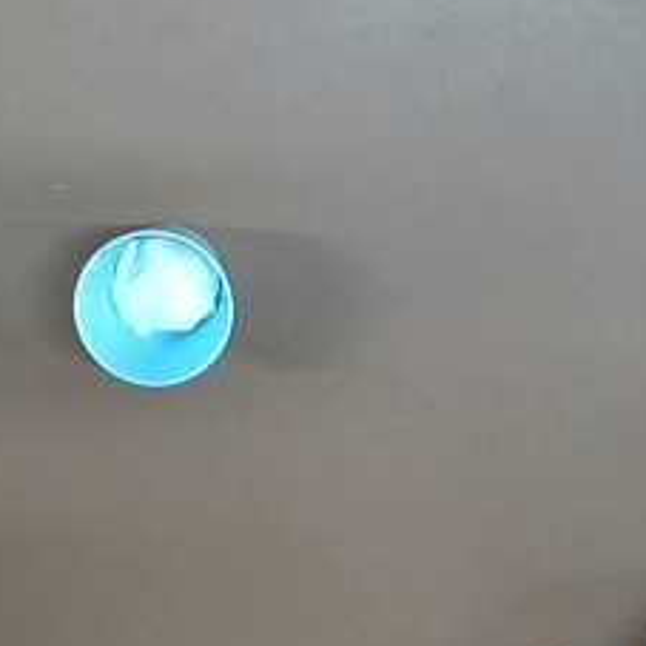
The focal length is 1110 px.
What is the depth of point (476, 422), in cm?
62.1
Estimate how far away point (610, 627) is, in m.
0.646
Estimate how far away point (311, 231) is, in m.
0.601
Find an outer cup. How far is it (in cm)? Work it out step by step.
Location: (149, 359)
Endpoints: (75, 307), (231, 307)
Size in the image = 231 - 75 = 156 px
Actual size ≈ 8.3 cm
Depth = focal length · actual size / size in the image = 1110 · 8.3 / 156 = 59.1 cm
